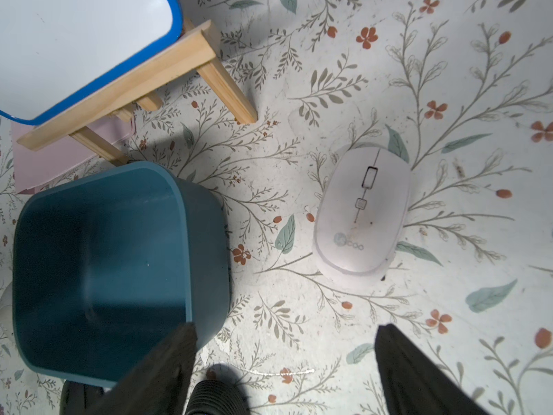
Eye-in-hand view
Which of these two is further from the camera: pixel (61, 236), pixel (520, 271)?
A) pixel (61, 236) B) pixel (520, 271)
A
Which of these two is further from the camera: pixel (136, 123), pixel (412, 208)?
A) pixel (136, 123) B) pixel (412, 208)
A
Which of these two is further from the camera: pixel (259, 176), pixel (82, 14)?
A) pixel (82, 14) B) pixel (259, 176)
B
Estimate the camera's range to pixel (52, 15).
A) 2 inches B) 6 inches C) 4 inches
B
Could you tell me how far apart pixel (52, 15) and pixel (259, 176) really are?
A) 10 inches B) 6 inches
B
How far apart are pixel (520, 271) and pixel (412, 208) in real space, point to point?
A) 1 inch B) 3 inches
B
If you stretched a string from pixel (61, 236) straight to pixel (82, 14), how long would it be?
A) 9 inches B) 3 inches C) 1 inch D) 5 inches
A
